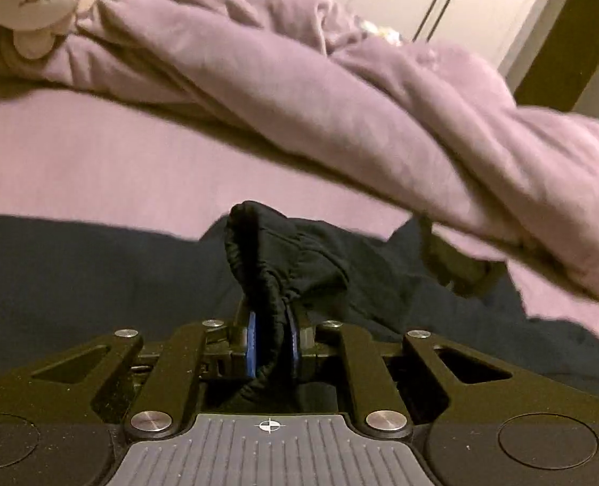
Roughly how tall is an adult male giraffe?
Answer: An adult male giraffe is roughly 5 to 5.5 metres tall.
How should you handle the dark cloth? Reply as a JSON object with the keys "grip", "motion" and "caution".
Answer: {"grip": "pinch a fold firmly between both fingers", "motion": "lift slowly and smoothly", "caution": "avoid yanking it or catching the bedding underneath"}
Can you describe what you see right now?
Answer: My gripper is holding a fold of dark fabric above a bed with pinkish bedding and a bunched-up cover behind it.
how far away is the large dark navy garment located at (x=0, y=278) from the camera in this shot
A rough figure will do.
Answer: 206 millimetres
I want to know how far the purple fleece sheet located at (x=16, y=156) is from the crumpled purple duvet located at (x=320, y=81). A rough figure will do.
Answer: 363 millimetres
